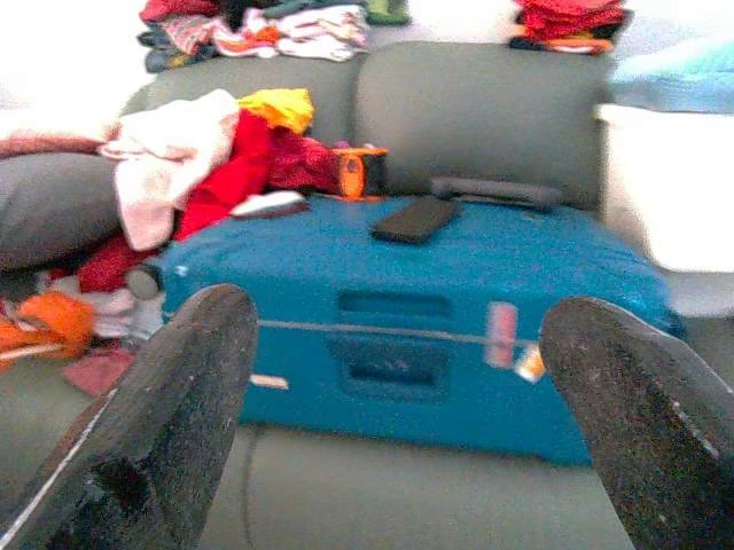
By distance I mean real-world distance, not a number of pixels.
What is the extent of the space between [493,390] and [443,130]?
60.2 cm

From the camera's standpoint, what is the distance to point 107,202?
87.3 centimetres

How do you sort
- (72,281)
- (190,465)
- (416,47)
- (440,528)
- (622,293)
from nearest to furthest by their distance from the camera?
(190,465) < (622,293) < (440,528) < (72,281) < (416,47)

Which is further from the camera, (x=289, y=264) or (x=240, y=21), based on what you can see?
(x=240, y=21)

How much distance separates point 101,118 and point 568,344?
3.956 ft

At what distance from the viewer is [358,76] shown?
41.57 inches

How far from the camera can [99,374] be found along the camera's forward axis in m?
0.754

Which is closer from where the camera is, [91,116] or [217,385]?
[217,385]

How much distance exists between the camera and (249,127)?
2.791 feet

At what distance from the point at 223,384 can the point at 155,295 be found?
1.882 feet

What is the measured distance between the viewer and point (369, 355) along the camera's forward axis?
55.6 centimetres

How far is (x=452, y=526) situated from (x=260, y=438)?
0.910ft

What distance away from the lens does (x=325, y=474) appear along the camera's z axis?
2.022ft

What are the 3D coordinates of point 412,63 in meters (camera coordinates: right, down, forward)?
(0.089, -0.459, 1.009)

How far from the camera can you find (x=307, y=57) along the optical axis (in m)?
1.081

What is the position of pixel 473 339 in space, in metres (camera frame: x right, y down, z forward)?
(0.114, 0.073, 0.523)

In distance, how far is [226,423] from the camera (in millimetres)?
83

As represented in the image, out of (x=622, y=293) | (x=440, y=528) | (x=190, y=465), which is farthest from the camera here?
(x=440, y=528)

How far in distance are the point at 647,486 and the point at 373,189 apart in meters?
0.747

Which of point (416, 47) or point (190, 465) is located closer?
point (190, 465)

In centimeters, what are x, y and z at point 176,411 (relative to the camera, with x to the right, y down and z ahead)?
(-2.7, 1.9, 6.3)

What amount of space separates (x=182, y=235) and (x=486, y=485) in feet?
2.058

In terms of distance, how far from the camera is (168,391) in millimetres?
65
